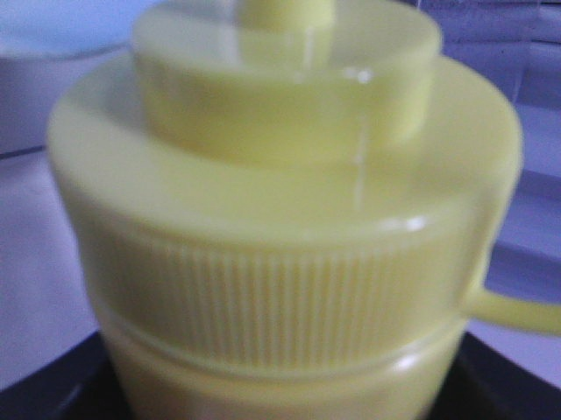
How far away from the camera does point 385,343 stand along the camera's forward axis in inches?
2.66

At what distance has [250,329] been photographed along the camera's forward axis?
0.200 feet

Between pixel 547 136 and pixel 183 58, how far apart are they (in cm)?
89.2

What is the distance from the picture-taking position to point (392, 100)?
78 mm

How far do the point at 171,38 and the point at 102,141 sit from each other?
20 mm

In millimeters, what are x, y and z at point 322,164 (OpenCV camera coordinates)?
(7, -6, 68)

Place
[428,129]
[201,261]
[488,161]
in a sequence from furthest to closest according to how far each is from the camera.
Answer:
[488,161] > [428,129] > [201,261]

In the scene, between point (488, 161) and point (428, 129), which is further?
point (488, 161)

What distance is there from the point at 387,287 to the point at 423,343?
0.060 ft

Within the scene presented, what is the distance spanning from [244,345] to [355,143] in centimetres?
3.6

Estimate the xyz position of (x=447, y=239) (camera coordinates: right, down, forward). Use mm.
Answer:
(29, 7, 73)

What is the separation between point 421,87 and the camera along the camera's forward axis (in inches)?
3.57

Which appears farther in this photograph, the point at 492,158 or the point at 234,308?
the point at 492,158

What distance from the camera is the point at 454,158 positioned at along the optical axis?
92 mm

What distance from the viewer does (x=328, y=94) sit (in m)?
0.067

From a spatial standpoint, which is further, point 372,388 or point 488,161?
point 488,161

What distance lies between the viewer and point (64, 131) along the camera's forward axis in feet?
0.240

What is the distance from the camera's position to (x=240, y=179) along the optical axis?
0.064 m

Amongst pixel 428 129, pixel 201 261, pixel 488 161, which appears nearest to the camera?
pixel 201 261

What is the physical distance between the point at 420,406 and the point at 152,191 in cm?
6.2

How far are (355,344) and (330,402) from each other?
10mm

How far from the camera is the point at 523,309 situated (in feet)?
0.367

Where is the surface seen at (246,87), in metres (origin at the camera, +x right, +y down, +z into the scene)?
(-0.005, -0.017, 0.065)
